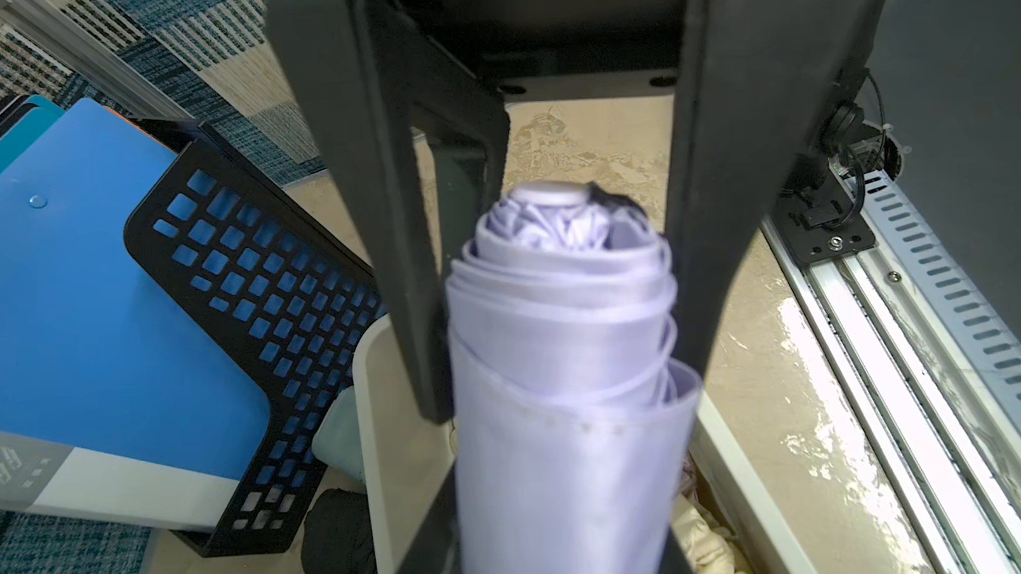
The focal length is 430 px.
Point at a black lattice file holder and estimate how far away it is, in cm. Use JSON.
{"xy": [276, 289], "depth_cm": 36.3}
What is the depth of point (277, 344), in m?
0.37
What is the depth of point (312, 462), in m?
0.42
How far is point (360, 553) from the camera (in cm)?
35.8
